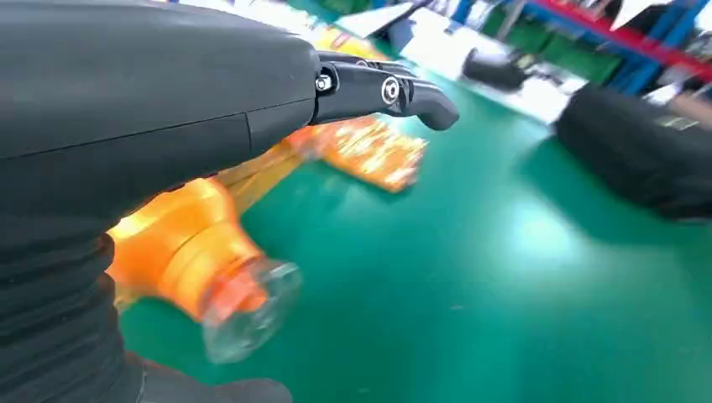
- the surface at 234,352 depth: 8.0 inches.
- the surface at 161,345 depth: 8.0 inches.
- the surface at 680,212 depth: 20.9 inches.
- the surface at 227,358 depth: 8.0 inches.
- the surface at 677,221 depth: 20.8 inches.
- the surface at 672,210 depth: 20.7 inches.
